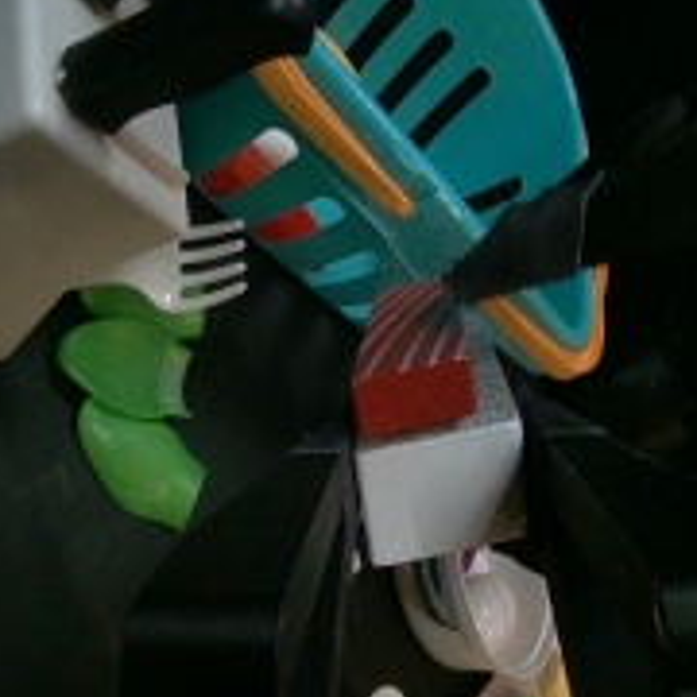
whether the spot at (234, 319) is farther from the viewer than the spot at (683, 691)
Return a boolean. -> True
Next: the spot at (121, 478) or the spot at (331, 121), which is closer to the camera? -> The spot at (331, 121).
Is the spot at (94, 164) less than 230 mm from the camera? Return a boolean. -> True
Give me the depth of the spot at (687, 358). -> About 514 mm.
